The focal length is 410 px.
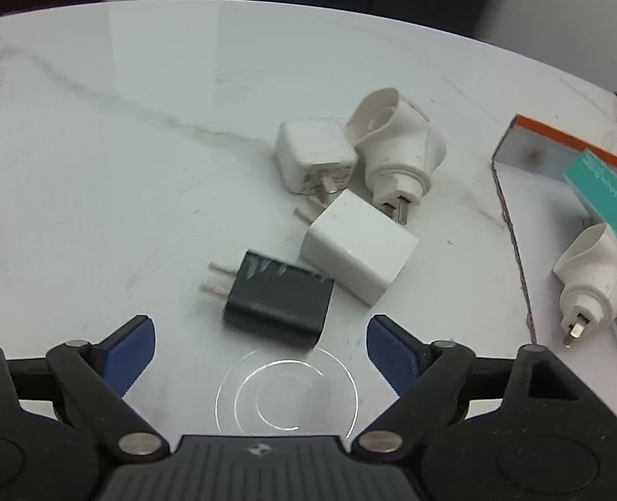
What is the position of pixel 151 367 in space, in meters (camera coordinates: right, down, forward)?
(-0.070, 0.054, 0.170)

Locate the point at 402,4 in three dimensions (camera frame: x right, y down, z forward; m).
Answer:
(0.312, -0.753, 1.081)

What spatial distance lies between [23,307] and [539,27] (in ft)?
4.40

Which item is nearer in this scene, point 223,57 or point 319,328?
point 319,328

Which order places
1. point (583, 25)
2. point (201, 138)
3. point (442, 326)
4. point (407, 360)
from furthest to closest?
1. point (583, 25)
2. point (201, 138)
3. point (442, 326)
4. point (407, 360)

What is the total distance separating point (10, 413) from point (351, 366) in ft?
0.51

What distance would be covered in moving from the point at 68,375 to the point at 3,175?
0.674ft

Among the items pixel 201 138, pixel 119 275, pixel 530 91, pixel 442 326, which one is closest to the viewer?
pixel 119 275

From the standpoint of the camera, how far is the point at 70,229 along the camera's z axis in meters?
0.20

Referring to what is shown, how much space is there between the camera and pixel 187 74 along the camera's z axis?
0.951 ft

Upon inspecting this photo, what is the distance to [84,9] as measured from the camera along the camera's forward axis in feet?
1.09

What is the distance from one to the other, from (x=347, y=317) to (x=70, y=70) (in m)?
0.29

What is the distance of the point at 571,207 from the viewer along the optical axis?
11.54 inches

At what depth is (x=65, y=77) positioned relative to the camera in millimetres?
265

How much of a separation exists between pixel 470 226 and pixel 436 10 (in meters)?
1.17

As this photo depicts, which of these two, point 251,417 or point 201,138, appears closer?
point 251,417

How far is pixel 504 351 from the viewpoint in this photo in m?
0.21

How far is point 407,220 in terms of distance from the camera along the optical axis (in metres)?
0.25

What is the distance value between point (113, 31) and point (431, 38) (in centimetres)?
34.5

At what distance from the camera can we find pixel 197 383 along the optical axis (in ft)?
0.56

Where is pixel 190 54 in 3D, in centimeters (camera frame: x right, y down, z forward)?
(-9.7, -16.5, 30.5)

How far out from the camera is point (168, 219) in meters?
0.21

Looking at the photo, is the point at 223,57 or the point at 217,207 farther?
the point at 223,57
